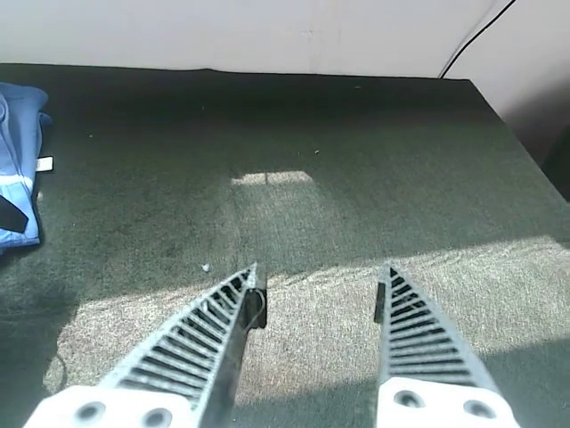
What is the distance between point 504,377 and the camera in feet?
1.122

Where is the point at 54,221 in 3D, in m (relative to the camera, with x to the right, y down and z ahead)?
(-0.198, 0.011, 0.355)

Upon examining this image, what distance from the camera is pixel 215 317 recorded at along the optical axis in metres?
0.107

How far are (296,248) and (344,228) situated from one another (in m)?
0.058

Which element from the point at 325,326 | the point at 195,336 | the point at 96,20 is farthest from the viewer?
the point at 96,20

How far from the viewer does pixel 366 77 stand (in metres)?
0.588

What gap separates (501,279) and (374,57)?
34.9 cm

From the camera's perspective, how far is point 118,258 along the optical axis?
0.345 metres

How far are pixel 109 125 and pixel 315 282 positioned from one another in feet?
0.915

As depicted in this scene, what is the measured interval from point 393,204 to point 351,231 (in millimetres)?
67

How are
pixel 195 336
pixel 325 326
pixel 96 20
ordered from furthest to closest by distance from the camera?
pixel 96 20 > pixel 325 326 > pixel 195 336

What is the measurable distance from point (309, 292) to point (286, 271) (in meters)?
0.028

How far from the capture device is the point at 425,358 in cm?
9.1

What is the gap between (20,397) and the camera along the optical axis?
0.271 meters

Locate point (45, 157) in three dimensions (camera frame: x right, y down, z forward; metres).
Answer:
(-0.232, -0.051, 0.401)

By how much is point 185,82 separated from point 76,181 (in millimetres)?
196

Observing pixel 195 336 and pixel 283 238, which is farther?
pixel 283 238

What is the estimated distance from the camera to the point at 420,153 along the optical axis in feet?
1.644

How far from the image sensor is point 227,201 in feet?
1.322

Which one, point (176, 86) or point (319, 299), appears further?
point (176, 86)

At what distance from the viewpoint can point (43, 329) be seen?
0.985 feet

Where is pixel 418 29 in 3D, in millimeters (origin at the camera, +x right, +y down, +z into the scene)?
(188, -245, 558)

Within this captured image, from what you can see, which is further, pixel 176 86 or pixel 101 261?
pixel 176 86
